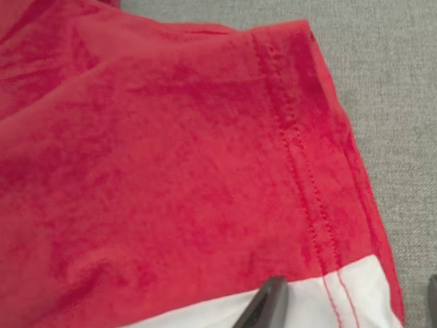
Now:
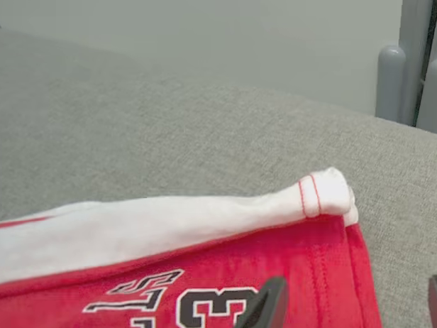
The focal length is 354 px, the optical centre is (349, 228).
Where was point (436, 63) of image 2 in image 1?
out of view
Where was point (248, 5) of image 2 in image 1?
out of view
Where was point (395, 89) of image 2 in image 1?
out of view
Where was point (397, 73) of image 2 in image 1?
out of view
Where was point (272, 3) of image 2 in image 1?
out of view
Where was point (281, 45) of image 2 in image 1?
out of view
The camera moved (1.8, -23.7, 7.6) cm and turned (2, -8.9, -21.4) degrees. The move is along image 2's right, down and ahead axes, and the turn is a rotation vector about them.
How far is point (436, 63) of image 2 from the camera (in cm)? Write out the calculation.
Match in image 1: out of view, so can't triangulate
Depth by eye ≈ 47.8 cm
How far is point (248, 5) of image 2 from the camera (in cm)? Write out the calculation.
Match in image 1: out of view, so can't triangulate
Depth by eye ≈ 50.9 cm
